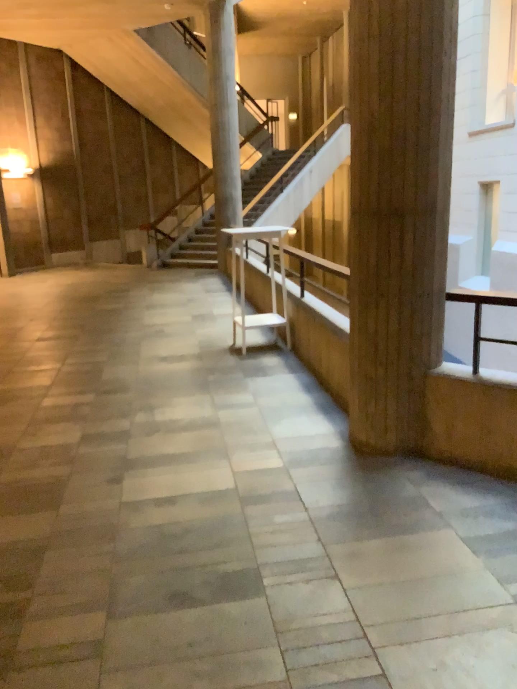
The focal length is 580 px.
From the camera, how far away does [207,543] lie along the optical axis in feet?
8.45

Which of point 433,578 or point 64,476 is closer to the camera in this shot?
point 433,578

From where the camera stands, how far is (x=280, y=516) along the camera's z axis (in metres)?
2.77

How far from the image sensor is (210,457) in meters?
3.43

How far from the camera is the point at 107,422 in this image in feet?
13.2

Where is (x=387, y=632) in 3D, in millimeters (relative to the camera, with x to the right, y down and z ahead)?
(456, 1035, 2025)

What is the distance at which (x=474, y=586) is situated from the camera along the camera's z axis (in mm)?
2244

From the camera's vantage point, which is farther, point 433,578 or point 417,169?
point 417,169

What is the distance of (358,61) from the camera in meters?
2.96

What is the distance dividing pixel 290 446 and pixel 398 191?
5.31ft

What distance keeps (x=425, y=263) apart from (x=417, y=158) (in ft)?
1.78

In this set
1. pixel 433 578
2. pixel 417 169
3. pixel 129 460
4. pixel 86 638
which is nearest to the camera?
pixel 86 638

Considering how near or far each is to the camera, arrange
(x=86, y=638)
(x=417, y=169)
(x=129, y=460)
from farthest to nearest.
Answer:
(x=129, y=460) → (x=417, y=169) → (x=86, y=638)

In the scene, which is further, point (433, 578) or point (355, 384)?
point (355, 384)

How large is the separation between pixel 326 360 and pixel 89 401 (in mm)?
1840

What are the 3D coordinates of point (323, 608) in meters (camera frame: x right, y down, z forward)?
(0.24, 1.01, 2.15)

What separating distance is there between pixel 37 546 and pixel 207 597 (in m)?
0.88

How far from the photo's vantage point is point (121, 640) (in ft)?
6.64

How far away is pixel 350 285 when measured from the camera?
334cm

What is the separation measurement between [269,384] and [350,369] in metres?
1.31

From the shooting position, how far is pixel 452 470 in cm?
316

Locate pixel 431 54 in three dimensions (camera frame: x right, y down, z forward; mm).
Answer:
(846, -1381, 2822)

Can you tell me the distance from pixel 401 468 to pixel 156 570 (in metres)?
1.49
